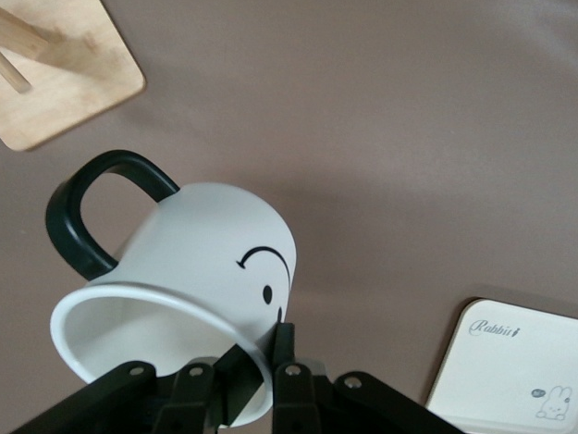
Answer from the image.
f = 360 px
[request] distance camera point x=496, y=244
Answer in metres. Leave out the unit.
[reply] 0.513
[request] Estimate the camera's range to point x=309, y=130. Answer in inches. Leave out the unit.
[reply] 17.2
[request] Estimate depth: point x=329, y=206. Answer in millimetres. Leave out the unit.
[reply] 460
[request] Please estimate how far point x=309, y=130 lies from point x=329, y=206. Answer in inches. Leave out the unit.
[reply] 3.9
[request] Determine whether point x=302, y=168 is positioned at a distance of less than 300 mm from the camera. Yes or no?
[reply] No.
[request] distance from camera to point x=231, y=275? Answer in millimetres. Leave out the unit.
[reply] 140
